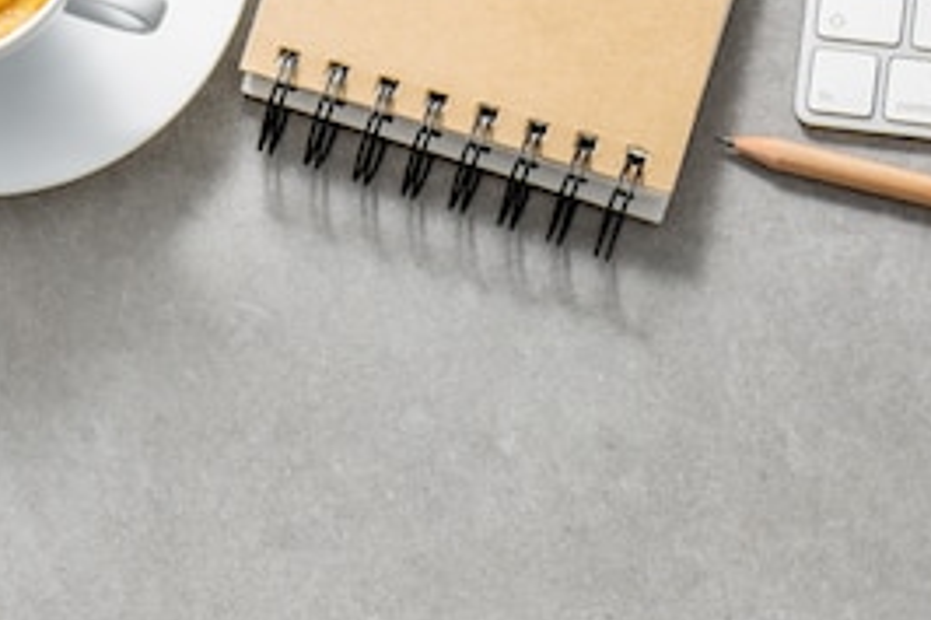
The estimated length of the black spiral binding at (463, 155) is 4 inches.
The z-distance from the camera to the black spiral binding at (463, 155) is 32 inches.
